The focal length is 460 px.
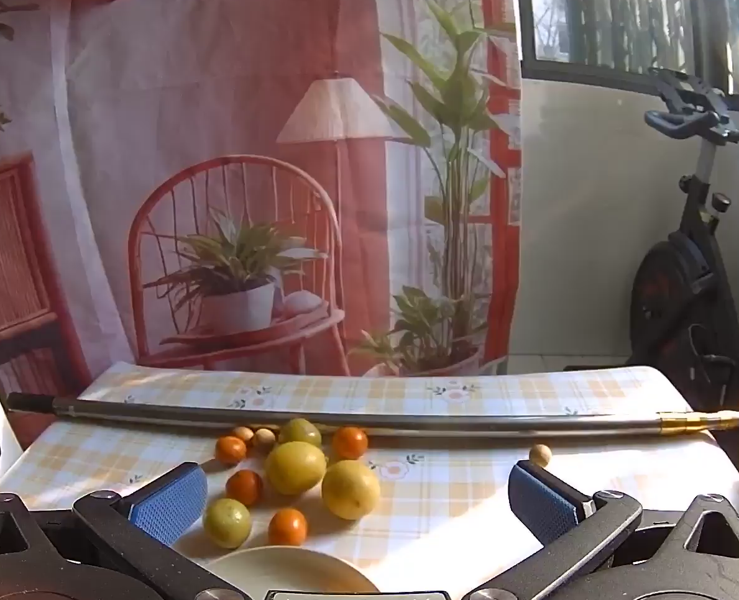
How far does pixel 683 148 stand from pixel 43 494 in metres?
1.856

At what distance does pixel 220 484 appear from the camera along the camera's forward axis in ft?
1.515

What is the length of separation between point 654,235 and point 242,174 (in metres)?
1.354

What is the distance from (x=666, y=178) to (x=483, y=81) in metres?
0.840

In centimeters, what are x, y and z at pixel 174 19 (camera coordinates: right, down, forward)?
(-32.2, -48.9, 63.6)

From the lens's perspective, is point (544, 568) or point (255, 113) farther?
point (255, 113)

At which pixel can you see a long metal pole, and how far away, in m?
[354,415], 0.531 m

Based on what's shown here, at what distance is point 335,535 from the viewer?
397 mm

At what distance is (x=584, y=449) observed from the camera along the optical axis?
0.480m

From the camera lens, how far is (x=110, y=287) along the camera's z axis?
2.412ft

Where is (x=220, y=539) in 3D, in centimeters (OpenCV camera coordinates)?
(-13.6, 21.4, 36.5)

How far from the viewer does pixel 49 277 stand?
66.6 centimetres

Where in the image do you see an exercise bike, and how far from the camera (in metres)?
(702, 269), 0.975 metres

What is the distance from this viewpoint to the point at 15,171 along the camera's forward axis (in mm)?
580

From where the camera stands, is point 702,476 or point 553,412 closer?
point 702,476

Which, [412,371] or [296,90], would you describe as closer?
[296,90]

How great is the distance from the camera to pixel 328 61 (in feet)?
2.570

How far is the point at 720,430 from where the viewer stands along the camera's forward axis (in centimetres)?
46.7

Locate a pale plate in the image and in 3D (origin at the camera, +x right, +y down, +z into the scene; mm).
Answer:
[292, 568], at (-65, 225, 343)

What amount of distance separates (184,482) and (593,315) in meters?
1.634
